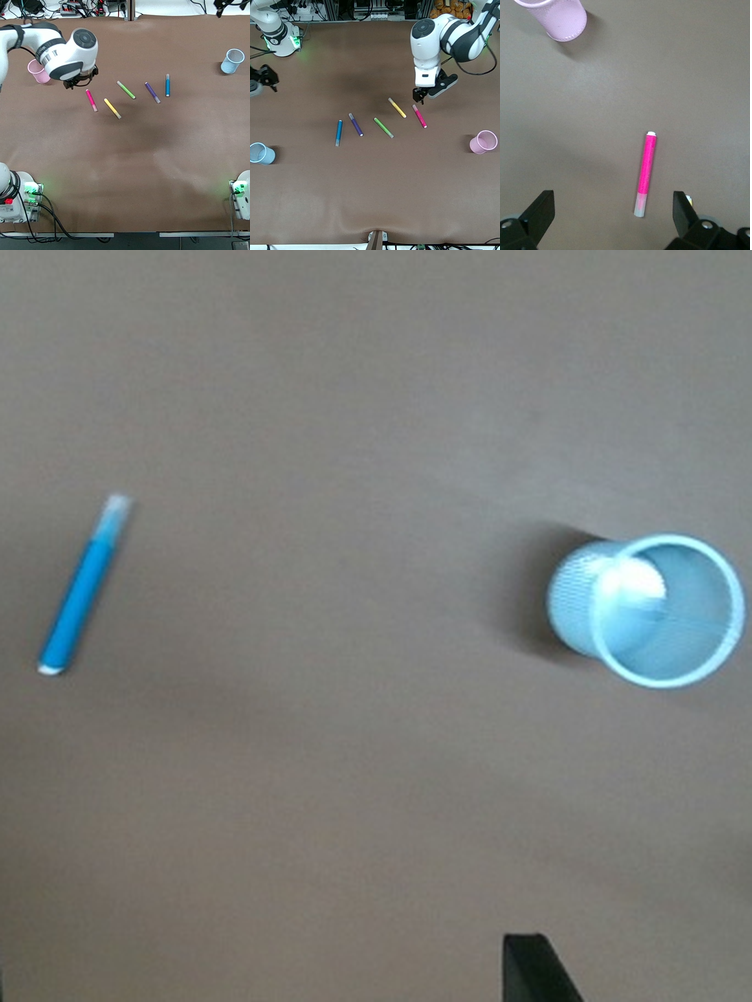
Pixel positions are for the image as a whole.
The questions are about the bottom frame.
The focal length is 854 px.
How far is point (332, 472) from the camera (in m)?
0.576
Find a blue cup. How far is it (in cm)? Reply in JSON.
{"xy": [652, 611], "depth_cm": 58.1}
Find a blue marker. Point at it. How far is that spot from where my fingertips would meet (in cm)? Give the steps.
Where the fingertips would meet: pixel (252, 950), depth: about 16.4 cm
Blue marker: pixel (82, 582), depth: about 57.4 cm
Ahead = object depth - fingertip depth = 57.4 - 16.4 = 41.0 cm
Right of the fingertips: about -14.2 cm
Down from the fingertips: about -9.8 cm
Distance = sqrt(ahead^2 + right^2 + down^2) = sqrt(41.0^2 + (-14.2)^2 + (-9.8)^2) = 44.5 cm
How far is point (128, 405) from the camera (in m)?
0.569
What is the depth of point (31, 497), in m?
0.577
